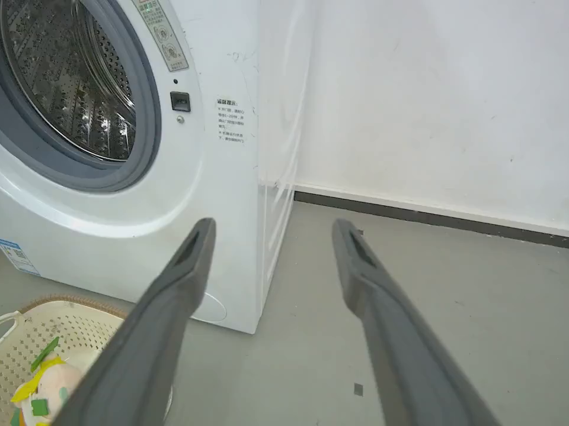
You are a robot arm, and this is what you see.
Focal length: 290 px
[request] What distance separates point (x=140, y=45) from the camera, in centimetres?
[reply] 30.6
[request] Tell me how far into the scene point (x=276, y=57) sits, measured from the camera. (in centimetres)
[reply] 33.8
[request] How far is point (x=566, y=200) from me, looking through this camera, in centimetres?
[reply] 82.4
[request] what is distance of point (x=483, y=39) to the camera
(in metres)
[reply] 0.647
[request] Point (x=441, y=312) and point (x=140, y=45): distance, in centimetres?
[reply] 78.7
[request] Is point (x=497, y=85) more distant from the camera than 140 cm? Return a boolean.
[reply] False
